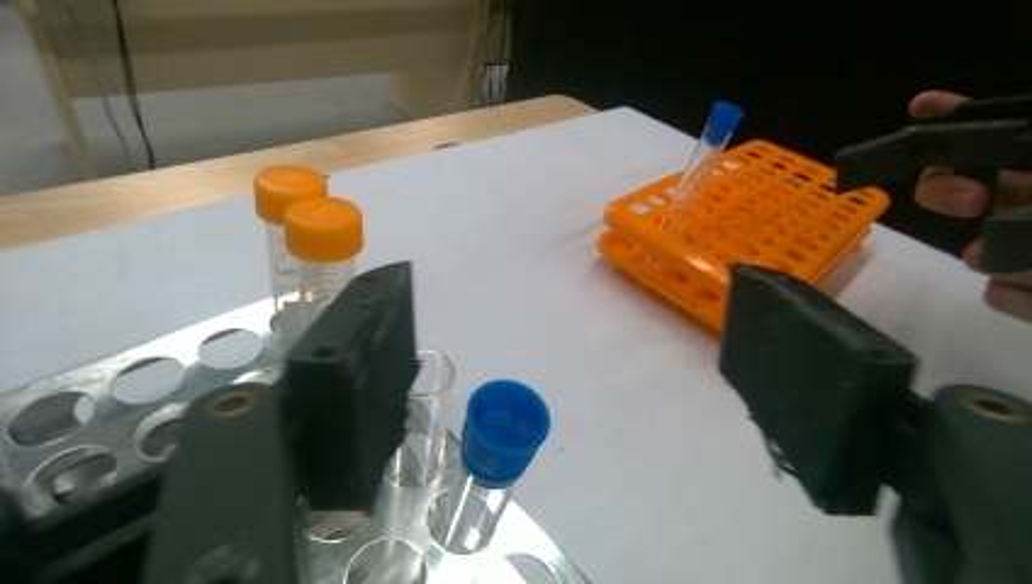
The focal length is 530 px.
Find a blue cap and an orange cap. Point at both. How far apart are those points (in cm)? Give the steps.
Blue cap: at (507, 424), depth ≈ 10.3 cm
Orange cap: at (320, 220), depth ≈ 14.1 cm
Difference in the image plane ≈ 6.8 cm
Depth difference = 14.1 - 10.3 = 3.8 cm
Straight-line distance = sqrt(difference in the image plane^2 + depth difference^2) = sqrt(6.8^2 + 3.8^2) = 7.8 cm
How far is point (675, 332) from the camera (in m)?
0.33
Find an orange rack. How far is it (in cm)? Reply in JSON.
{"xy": [772, 220], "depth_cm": 36.4}
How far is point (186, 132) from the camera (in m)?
1.75
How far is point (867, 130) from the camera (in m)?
0.96
